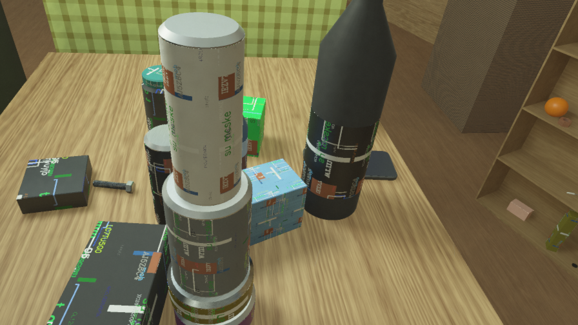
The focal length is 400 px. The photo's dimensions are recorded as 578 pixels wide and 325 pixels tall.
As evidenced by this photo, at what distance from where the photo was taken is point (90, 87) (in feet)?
2.616

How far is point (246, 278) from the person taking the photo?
395 millimetres

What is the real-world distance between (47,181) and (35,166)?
0.041 metres

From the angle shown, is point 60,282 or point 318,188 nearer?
point 60,282

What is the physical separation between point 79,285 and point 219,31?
0.279m

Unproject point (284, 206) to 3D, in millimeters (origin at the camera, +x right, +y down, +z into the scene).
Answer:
(-5, 55, 506)

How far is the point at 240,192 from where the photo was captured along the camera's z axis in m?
0.330

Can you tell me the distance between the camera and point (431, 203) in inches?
73.06

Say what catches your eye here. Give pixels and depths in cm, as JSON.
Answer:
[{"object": "can", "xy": [204, 104], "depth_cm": 25.4}, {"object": "box", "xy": [55, 184], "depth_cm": 53.4}, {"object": "bolt", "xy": [114, 185], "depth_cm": 56.8}]

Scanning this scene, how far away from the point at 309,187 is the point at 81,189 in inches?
11.85

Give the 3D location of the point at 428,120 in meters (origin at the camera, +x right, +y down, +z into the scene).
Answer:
(0.848, -0.258, 2.463)

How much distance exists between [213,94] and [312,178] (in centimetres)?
30.4

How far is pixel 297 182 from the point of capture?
51.0 centimetres

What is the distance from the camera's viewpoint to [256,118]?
621mm

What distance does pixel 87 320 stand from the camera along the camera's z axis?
0.348 metres

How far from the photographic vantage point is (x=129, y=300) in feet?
1.204

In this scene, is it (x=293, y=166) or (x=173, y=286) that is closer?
(x=173, y=286)

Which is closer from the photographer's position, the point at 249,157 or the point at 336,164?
the point at 336,164
